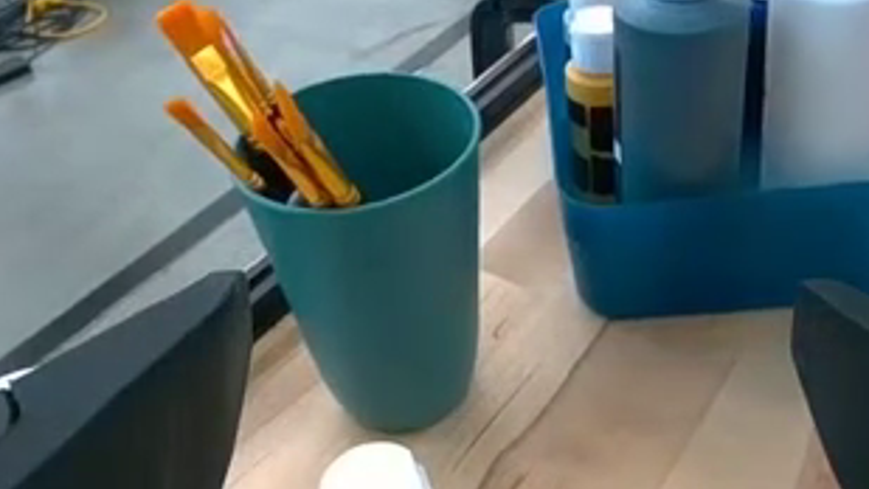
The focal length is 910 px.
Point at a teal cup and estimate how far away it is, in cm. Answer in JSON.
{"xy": [372, 262], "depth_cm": 29.0}
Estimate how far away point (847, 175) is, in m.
0.36
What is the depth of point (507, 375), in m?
0.37
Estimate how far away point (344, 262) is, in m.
0.29
